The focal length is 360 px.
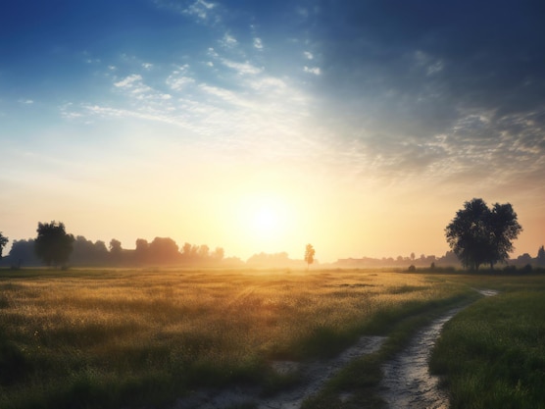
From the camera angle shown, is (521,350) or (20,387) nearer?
(20,387)

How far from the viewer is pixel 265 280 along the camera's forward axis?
59.1 meters

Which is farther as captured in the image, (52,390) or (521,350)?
(521,350)

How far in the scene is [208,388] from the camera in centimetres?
1064

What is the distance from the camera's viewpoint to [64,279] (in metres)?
53.0

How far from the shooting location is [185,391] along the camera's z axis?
10092 millimetres

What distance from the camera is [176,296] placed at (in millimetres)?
28319

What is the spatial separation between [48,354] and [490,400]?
12.6 m

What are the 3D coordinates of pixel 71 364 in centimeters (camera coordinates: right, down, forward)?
(-607, 484, 1116)

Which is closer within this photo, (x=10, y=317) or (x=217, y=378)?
(x=217, y=378)

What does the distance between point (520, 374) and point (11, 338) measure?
16582 mm

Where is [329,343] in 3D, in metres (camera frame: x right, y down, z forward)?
(2.42, 5.87, 15.15)

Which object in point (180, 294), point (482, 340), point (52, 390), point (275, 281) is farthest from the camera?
point (275, 281)

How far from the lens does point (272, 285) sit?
148ft

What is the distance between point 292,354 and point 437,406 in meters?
5.80

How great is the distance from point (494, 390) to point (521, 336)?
26.6 ft

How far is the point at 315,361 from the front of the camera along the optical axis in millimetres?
13536

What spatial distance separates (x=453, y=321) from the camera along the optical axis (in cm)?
2015

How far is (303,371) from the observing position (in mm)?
12368

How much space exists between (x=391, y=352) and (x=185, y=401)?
872 centimetres

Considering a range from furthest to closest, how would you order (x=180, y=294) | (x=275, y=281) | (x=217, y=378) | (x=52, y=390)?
1. (x=275, y=281)
2. (x=180, y=294)
3. (x=217, y=378)
4. (x=52, y=390)

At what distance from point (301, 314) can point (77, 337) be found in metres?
11.0

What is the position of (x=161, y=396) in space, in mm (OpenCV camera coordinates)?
(-2898, 5033, 9571)
